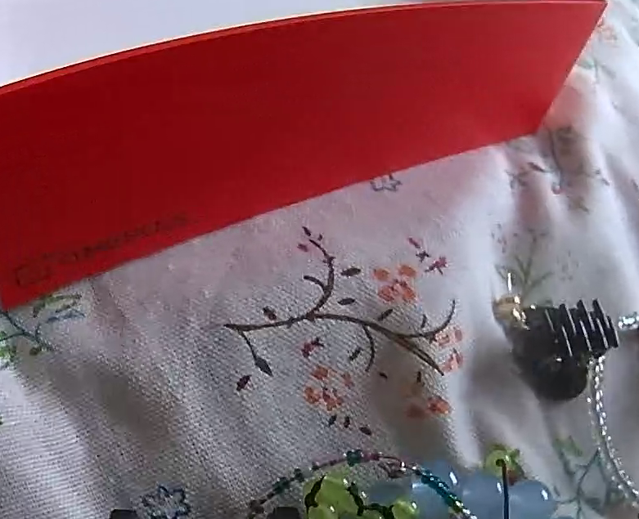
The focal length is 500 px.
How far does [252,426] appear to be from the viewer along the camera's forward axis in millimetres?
116

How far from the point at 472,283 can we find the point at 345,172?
4.2cm

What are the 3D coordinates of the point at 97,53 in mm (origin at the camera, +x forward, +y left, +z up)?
(121, 47, 48)

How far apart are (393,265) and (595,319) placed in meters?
0.055

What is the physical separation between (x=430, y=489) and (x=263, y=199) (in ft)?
0.245

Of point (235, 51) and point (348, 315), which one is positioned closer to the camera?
point (235, 51)

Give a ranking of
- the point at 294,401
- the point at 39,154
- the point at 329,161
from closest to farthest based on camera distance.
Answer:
the point at 39,154
the point at 294,401
the point at 329,161

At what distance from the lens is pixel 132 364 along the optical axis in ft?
0.381

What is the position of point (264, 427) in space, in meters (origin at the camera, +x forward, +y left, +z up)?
(0.116, 0.011, -0.034)

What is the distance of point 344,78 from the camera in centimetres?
12.2

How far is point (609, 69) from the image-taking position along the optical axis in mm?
231

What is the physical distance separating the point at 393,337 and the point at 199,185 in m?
0.054

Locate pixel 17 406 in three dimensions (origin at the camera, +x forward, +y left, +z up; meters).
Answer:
(0.103, 0.059, -0.028)

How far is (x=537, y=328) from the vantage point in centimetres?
14.1

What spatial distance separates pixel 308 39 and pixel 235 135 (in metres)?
0.024

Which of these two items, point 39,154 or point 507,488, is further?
point 507,488

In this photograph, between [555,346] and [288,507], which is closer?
[288,507]

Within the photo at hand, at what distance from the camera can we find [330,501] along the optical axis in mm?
106

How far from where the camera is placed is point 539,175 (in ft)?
0.593

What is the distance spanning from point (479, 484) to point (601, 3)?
0.455ft

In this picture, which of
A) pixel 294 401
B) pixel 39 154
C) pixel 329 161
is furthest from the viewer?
pixel 329 161

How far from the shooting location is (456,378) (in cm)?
13.2

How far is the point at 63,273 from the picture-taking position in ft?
0.390
